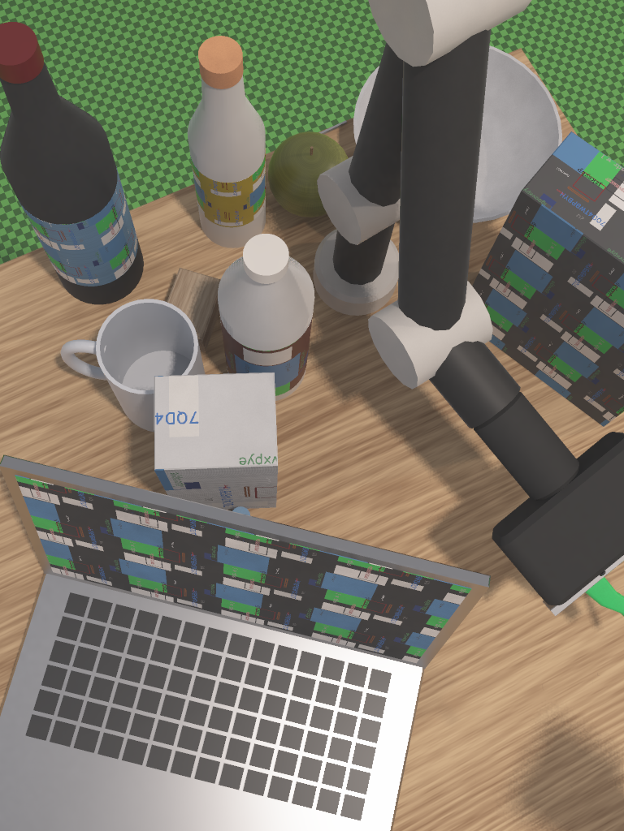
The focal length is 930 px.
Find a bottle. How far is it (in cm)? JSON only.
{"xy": [65, 178], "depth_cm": 62.9}
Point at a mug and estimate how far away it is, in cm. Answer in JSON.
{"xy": [139, 354], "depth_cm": 79.4}
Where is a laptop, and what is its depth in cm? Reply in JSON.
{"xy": [211, 666], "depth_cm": 72.6}
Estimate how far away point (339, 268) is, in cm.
78.6
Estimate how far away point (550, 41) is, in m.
1.638
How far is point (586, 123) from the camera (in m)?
1.595
